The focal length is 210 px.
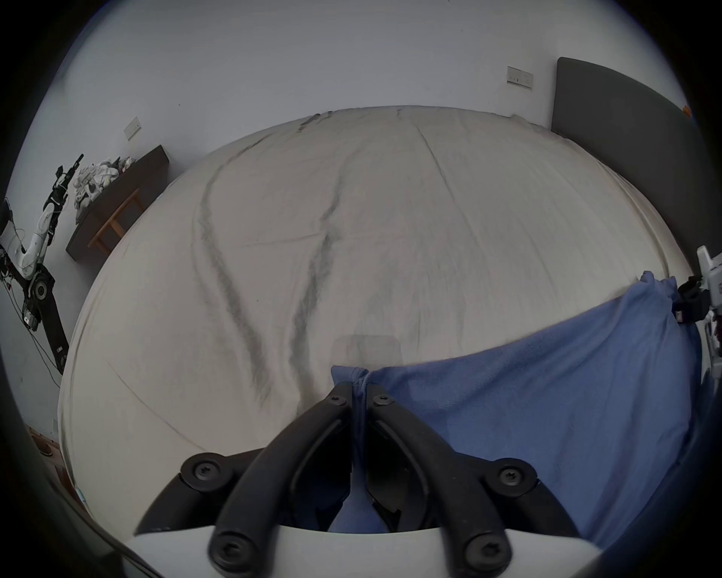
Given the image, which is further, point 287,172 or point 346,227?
point 287,172

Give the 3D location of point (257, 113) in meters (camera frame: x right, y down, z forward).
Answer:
(-0.504, -0.851, 0.718)

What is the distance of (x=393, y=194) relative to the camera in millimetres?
244

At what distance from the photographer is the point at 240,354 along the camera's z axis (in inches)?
5.71

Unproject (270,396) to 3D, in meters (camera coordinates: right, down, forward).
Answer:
(-0.061, 0.072, 0.125)

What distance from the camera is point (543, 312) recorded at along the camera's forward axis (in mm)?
132

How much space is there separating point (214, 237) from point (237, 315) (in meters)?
0.161

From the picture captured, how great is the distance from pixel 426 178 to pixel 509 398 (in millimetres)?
276

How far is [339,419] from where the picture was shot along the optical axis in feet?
0.241

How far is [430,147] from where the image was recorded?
13.51 inches

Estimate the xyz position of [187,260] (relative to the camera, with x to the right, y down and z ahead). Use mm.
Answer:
(-244, -42, 234)

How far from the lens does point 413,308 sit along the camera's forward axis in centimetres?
15.2

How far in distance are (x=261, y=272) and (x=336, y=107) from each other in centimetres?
99.5

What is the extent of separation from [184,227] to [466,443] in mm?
487

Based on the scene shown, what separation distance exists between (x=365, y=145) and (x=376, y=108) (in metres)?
0.566

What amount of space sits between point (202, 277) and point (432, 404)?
260 millimetres

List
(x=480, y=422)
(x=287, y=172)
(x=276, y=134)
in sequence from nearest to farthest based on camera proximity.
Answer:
(x=480, y=422) < (x=287, y=172) < (x=276, y=134)

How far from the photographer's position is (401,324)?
0.478 feet

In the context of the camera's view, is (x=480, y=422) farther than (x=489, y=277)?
No

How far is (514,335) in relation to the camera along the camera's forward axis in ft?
0.417

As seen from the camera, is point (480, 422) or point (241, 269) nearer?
point (480, 422)

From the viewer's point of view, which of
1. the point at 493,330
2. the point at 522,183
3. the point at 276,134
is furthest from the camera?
the point at 276,134

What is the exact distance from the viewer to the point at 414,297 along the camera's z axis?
0.515ft
